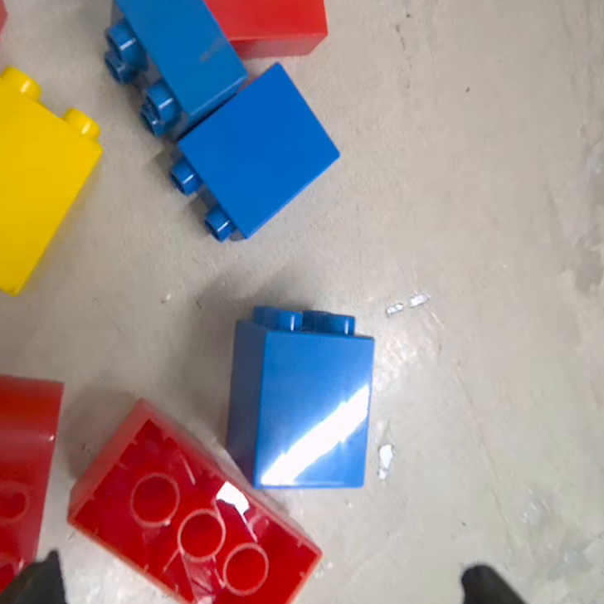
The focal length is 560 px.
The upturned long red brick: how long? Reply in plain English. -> It's 67 mm long.
